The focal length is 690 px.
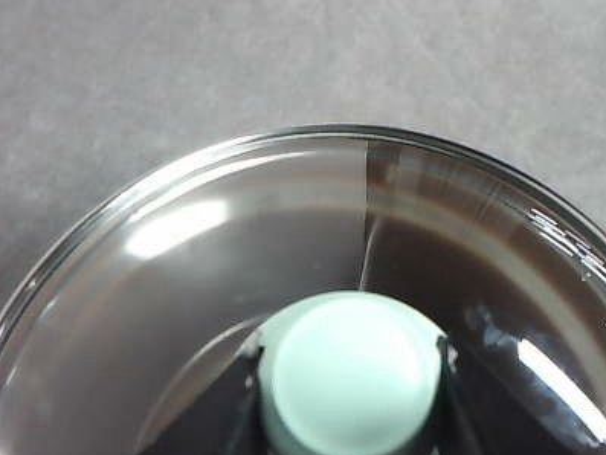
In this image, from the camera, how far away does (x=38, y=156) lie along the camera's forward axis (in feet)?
1.18

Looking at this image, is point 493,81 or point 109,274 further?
point 493,81

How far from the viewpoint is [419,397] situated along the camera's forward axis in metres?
0.10

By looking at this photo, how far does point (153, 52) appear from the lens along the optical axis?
15.43 inches

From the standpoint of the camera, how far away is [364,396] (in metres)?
0.10

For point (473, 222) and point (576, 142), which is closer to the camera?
point (473, 222)

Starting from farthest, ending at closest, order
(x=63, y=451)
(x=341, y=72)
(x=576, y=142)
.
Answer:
(x=341, y=72)
(x=576, y=142)
(x=63, y=451)

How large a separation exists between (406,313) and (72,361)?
0.09 metres

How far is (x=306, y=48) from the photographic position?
1.292 feet

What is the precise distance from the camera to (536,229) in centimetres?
16.5

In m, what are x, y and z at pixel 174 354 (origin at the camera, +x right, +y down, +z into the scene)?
(-0.031, 0.031, 0.172)

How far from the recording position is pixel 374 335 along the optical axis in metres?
0.11

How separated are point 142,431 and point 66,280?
3.9cm

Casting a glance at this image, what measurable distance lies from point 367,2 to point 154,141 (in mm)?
154

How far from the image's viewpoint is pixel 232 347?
176mm

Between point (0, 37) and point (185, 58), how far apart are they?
0.337 feet

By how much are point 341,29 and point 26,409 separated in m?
0.30

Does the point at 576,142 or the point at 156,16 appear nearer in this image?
the point at 576,142

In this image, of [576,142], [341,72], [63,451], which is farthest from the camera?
[341,72]

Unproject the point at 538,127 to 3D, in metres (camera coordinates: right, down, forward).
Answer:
(0.127, -0.054, 0.366)

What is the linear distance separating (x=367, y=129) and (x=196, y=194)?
0.152ft

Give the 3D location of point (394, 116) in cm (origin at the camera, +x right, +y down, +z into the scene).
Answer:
(5.0, -6.0, 37.0)

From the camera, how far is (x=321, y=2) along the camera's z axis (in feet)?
1.35
